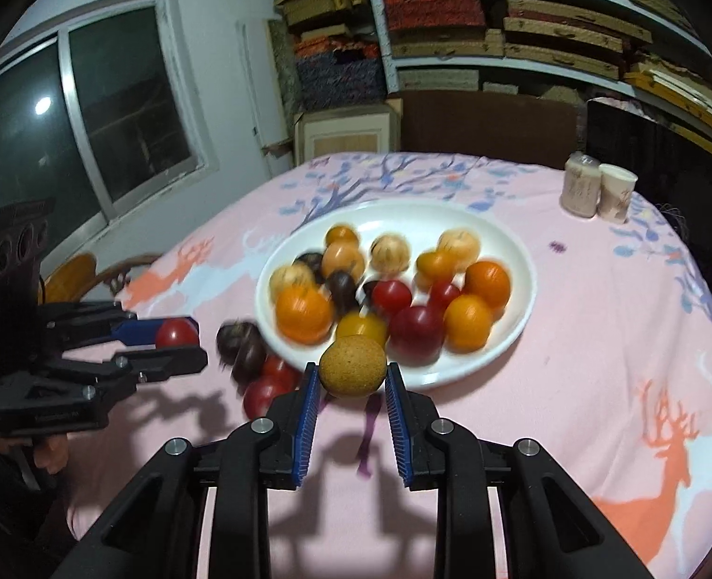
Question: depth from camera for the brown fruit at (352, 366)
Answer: 11.1 centimetres

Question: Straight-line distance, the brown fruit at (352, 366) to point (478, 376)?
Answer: 12.7 centimetres

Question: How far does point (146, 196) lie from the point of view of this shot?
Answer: 104.7 centimetres

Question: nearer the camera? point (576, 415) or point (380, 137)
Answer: Point (576, 415)

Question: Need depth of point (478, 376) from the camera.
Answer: 19.3 centimetres

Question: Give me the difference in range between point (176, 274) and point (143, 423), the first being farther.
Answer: 18.2 centimetres

